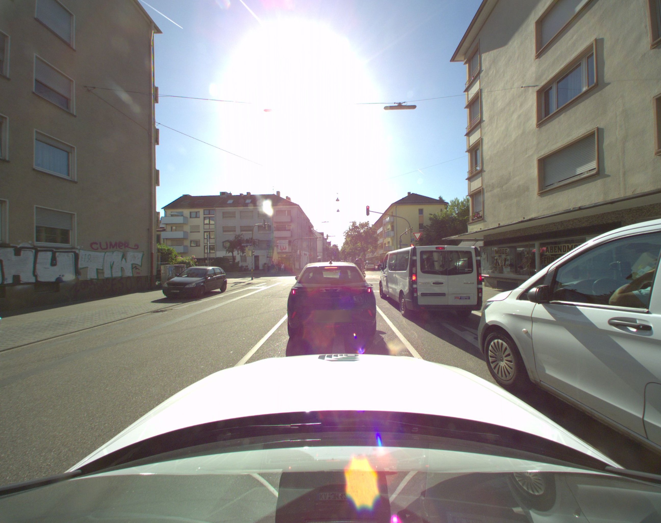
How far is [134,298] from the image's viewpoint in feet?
36.5

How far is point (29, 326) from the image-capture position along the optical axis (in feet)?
21.2

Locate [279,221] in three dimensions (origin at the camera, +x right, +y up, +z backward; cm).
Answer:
(-1035, 704, -4604)

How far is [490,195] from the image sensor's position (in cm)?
1327

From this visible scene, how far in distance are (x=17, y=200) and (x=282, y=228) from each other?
39235 mm

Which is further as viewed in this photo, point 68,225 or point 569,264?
point 68,225

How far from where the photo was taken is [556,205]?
9.26m

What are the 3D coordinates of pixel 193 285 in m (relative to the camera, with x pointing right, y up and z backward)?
(-6.48, -1.16, -11.34)

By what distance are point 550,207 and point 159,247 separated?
72.2 ft

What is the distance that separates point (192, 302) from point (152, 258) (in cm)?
632

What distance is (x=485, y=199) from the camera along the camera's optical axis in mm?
13645

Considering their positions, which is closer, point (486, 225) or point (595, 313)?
point (595, 313)

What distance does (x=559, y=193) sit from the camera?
916 cm

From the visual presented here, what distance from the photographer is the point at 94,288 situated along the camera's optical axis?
438 inches

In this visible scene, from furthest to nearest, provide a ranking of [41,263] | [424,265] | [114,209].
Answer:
1. [114,209]
2. [41,263]
3. [424,265]

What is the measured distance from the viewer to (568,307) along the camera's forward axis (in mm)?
2218

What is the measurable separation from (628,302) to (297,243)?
4642cm

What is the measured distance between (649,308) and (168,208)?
57.8m

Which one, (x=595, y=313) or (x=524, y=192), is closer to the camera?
(x=595, y=313)

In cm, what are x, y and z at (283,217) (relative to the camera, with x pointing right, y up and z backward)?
(-953, 784, -4601)

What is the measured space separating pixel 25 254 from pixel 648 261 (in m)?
14.7

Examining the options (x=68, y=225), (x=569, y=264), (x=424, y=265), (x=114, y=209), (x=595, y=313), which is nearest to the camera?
(x=595, y=313)

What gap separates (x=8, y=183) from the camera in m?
8.26
